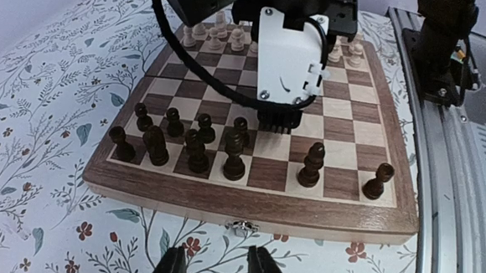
whats the distance to the dark pawn seen at (308, 176) from the gripper fingers
Reply in plain English.

Estimated at 13.3 cm.

Lateral offset direction of the board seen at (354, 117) relative to the TCP: left or right? Reply in plain English.

Right.

Going 9.1 cm along the direction the fingers point: short of the board still? (yes/no)

Yes.

